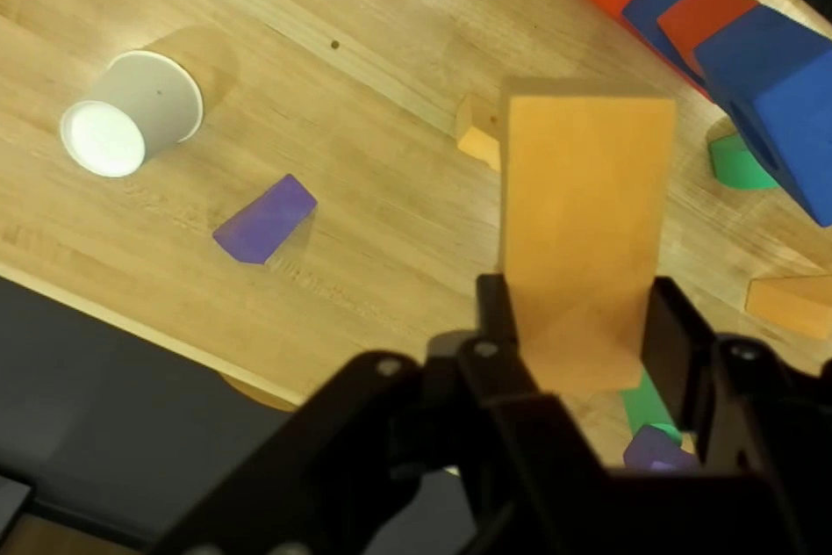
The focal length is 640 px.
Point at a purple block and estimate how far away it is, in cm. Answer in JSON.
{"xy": [252, 234], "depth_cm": 56.3}
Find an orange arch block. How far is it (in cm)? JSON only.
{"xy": [798, 302], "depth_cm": 59.6}
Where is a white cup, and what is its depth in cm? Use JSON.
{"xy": [134, 116], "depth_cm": 44.9}
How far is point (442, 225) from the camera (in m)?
0.600
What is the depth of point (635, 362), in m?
0.171
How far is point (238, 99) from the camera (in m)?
0.533
